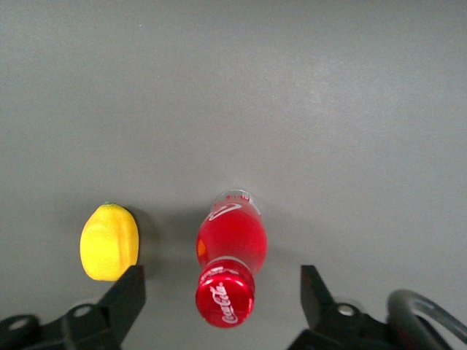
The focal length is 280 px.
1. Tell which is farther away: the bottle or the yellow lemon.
yellow lemon
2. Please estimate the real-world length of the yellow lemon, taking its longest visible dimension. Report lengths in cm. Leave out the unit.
7.4
